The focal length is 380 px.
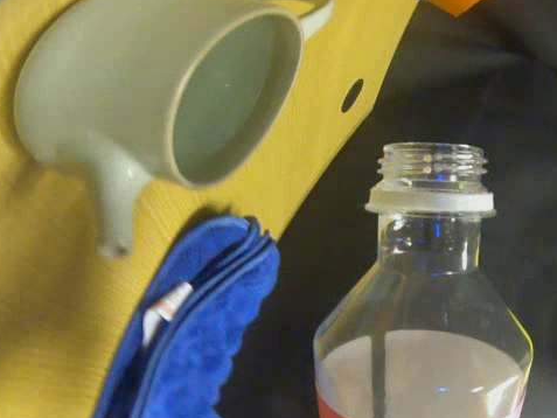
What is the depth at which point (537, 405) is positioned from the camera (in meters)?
0.318

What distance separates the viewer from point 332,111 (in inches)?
15.99

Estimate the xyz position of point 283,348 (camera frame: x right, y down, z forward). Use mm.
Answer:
(-1, 176, 399)

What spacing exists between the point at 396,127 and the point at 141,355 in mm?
464

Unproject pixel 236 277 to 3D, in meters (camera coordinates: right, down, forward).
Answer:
(-0.030, 0.051, 0.257)

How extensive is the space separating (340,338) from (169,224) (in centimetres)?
16.4

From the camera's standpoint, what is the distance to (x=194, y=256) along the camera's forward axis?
0.243 meters

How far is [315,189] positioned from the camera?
1.707 ft

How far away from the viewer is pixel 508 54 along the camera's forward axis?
0.489 metres

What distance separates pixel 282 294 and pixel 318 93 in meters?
0.260

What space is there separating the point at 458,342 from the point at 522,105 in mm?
571

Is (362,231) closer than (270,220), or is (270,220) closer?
(270,220)

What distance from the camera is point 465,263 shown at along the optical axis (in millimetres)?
80

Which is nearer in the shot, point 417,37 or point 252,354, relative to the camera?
point 252,354

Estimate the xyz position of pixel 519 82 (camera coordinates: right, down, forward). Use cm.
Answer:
(34.9, -25.7, 48.4)

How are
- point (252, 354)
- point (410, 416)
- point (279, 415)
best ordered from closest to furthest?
point (410, 416) → point (279, 415) → point (252, 354)

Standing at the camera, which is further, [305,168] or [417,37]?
[417,37]

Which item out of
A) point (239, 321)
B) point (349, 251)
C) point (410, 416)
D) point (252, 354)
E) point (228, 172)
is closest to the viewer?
point (410, 416)

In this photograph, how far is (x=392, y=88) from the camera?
53.0 centimetres

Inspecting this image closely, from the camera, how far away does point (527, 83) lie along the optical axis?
48.1cm

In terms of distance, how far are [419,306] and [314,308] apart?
36.6cm

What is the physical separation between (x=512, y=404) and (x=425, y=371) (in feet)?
0.085

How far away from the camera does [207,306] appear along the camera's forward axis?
9.80 inches
